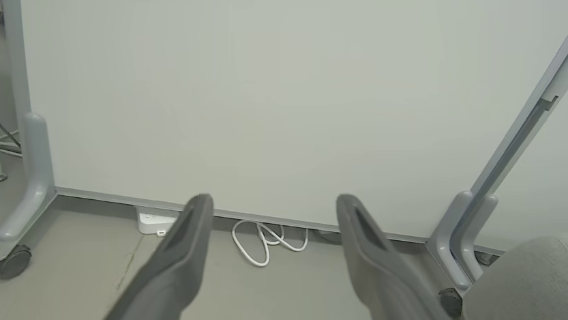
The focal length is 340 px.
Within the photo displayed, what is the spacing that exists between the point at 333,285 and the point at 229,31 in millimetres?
579

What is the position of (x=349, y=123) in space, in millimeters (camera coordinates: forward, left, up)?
(689, -135, 75)

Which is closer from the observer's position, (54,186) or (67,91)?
(67,91)

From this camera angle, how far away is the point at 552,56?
65.1 centimetres

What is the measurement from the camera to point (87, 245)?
0.686 metres

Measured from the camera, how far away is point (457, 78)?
2.163ft

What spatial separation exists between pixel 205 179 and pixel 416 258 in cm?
60.8

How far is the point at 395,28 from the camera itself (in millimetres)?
602

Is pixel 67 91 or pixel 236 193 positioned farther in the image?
pixel 236 193

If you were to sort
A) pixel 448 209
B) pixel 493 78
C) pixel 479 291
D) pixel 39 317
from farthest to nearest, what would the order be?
pixel 448 209 > pixel 493 78 > pixel 479 291 > pixel 39 317

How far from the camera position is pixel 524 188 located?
81.5cm

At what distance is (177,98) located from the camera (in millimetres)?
633

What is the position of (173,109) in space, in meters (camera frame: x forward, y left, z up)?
(0.644, 0.209, 0.095)

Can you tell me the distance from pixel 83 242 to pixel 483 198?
93.5cm

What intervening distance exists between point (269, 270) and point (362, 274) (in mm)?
711

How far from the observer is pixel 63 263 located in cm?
63.5

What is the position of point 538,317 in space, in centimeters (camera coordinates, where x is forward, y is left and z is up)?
(46.9, -38.0, -23.5)

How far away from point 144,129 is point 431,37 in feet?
1.863

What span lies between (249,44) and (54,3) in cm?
31.7

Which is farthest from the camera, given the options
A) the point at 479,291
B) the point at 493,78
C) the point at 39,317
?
the point at 493,78

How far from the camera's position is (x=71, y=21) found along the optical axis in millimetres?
555

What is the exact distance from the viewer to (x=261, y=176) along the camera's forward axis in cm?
73.5

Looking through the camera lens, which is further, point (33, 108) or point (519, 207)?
point (519, 207)
